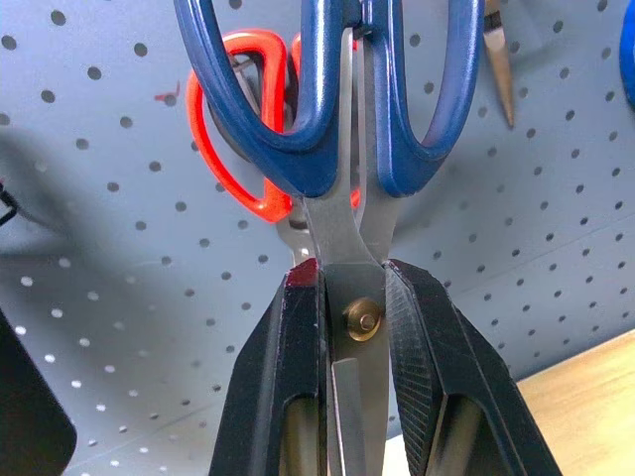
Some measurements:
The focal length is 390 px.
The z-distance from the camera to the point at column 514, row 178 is 25.6 cm.
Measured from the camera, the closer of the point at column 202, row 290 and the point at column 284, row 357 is the point at column 284, row 357.
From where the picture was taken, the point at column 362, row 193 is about 9.8 cm away.
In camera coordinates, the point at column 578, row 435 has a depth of 26.1 cm.
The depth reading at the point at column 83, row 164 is 21.6 cm.
